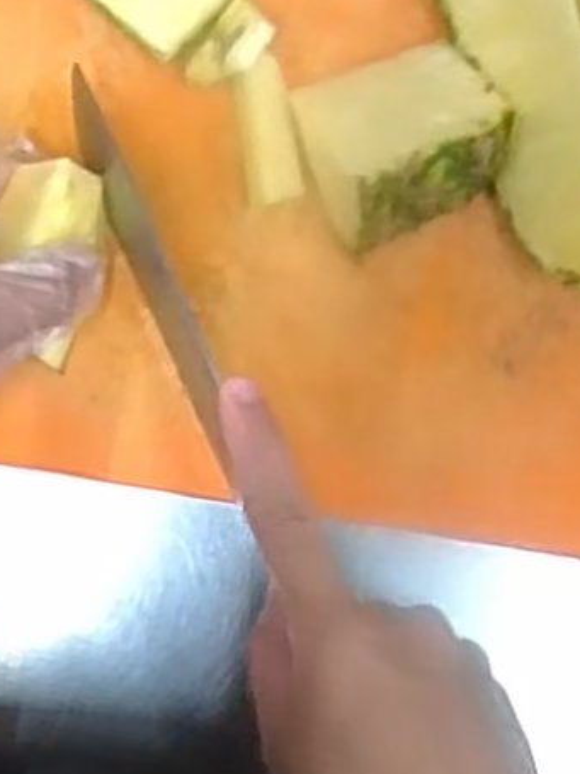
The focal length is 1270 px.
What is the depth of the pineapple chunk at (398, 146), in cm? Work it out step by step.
Opposite edges: (310, 179), (507, 107)
Physical span ≈ 6.5 cm
Span in the image = sqrt((507 - 310)^2 + (179 - 107)^2) = 210 px
Distance = focal length * physical span / span in the image = 1270 * 6.5 / 210 = 39.3 cm
